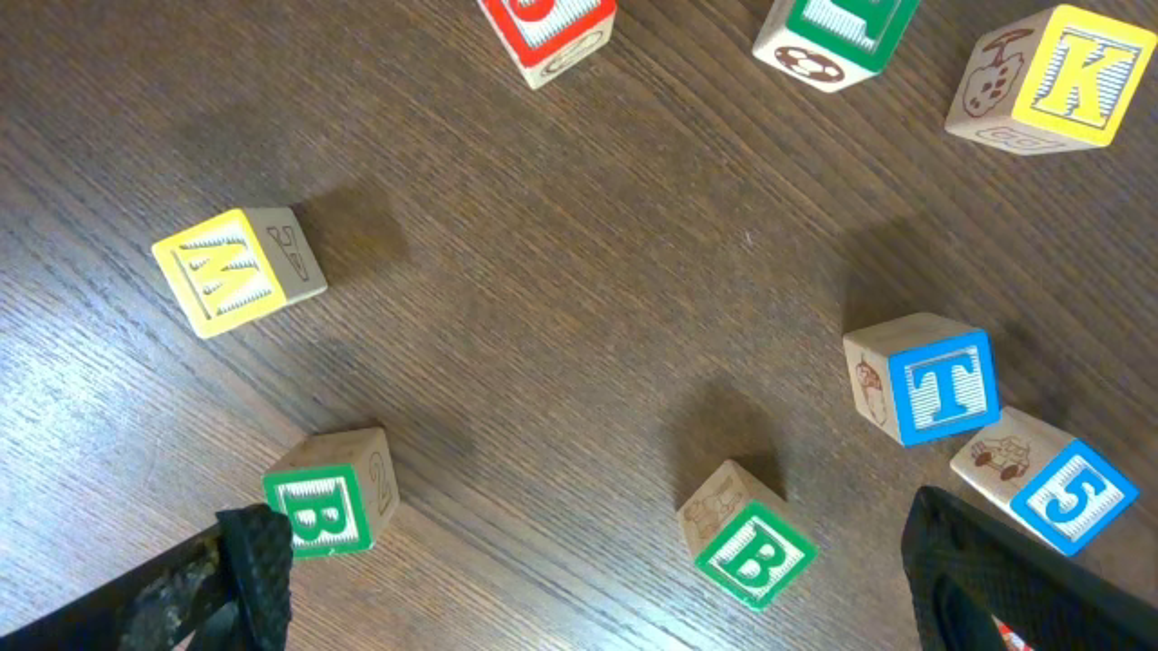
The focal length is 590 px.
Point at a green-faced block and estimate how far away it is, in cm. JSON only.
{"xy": [332, 485], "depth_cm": 18.1}
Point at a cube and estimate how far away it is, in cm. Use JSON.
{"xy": [239, 264], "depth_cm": 16.8}
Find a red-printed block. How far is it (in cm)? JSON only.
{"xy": [552, 29], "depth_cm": 15.5}
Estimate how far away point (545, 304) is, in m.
0.20
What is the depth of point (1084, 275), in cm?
19.9
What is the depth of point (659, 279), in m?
0.20
